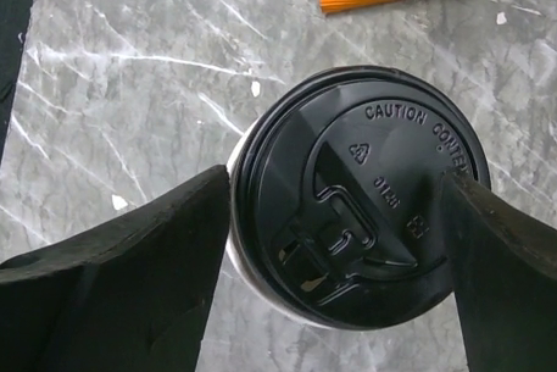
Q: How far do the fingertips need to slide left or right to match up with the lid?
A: 0.002 meters to the right
